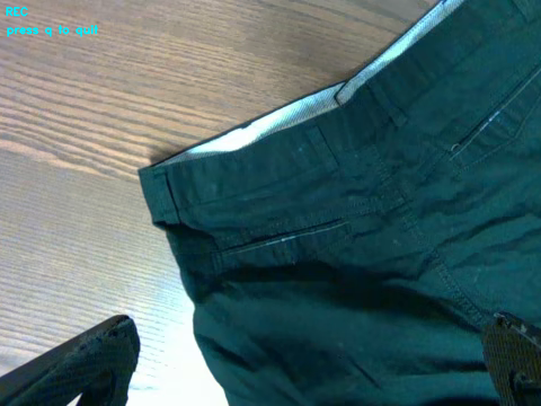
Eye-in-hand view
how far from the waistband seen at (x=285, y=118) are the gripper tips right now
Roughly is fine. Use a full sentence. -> The waistband seen at (x=285, y=118) lies roughly 28 cm from the fingertips.
